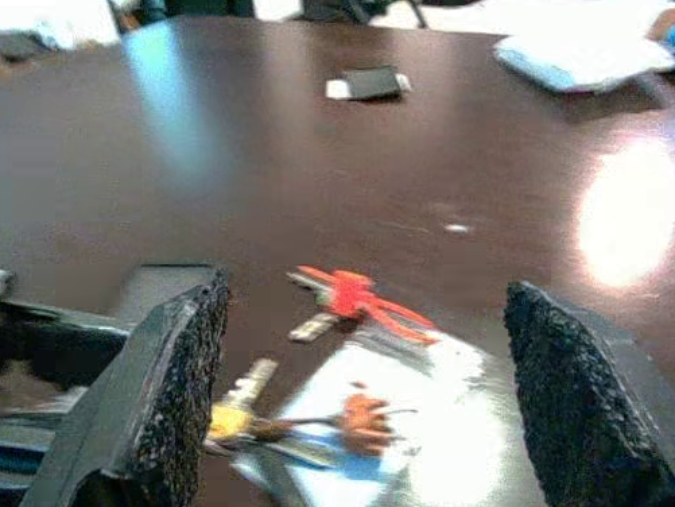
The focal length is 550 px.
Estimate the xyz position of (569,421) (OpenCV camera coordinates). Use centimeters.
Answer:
(3.5, 2.5, 8.5)

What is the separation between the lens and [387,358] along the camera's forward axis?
271 mm

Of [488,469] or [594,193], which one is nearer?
[488,469]

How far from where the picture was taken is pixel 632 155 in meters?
0.42

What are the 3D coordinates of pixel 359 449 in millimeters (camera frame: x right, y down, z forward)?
(9, 80, 226)

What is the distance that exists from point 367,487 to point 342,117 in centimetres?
38.8

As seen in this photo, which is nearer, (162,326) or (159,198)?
(162,326)

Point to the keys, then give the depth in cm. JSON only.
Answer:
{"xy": [348, 298], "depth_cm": 30.1}

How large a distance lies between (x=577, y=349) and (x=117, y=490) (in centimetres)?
6.8

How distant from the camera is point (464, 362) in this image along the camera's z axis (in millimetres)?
265

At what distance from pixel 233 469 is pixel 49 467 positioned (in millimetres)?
173

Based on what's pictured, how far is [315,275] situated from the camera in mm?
332

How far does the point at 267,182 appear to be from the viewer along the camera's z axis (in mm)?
442

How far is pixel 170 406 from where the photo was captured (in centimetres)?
7.8

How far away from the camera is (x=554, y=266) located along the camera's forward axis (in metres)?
0.32

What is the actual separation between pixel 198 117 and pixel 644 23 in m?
0.46

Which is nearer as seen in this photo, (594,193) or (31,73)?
(594,193)

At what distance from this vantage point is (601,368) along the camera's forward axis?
0.08m
